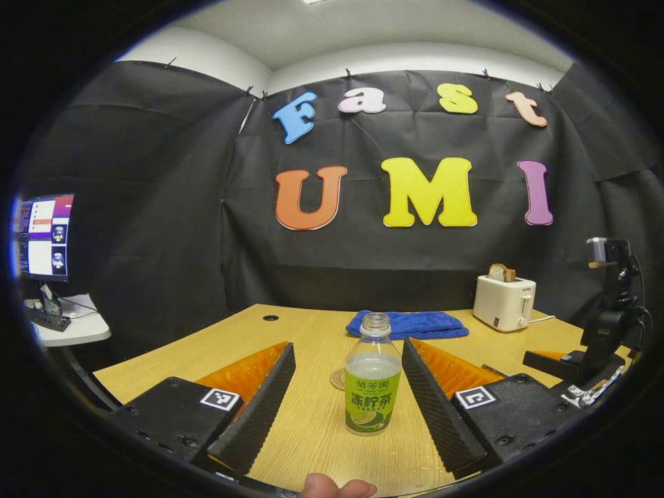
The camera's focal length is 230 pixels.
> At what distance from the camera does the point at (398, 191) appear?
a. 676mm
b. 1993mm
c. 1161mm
a. 676mm
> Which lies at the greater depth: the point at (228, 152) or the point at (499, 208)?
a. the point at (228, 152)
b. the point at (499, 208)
a. the point at (228, 152)
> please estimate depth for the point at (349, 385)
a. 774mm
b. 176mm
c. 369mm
b. 176mm
